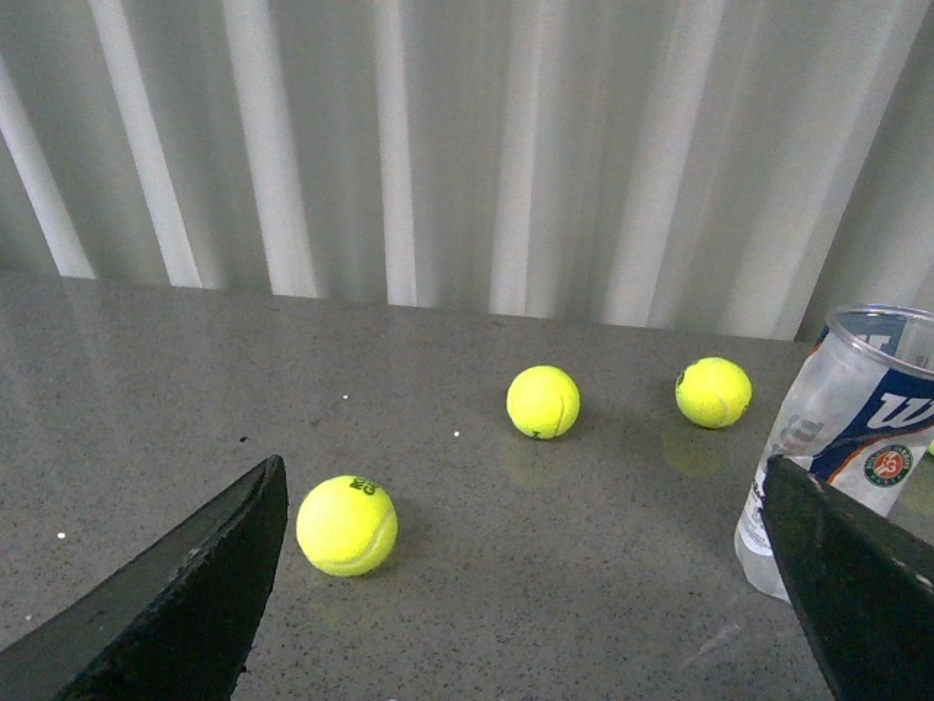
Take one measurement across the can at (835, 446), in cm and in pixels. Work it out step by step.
Actual size ≈ 9.1 cm
Opposite edges: (776, 417), (906, 482)
Apparent size = √((906 − 776)² + (482 − 417)²) = 145 px
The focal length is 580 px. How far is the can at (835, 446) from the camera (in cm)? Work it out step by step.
Distance from the camera = focal length × actual size / apparent size = 580 × 9.1 / 145 = 36.4 cm
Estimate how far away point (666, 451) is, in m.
0.536
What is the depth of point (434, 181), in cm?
67.4
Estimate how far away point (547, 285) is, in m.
0.731
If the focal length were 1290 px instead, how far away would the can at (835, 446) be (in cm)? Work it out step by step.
Distance from the camera = focal length × actual size / apparent size = 1290 × 9.1 / 145 = 81.0 cm
